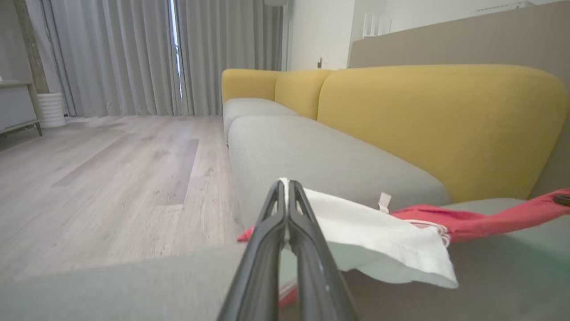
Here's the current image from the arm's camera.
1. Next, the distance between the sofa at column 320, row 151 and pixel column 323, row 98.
Roughly 2.9 ft.
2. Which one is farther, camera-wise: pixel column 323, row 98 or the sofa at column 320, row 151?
Looks like pixel column 323, row 98.
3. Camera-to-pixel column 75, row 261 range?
2.3 ft, roughly.
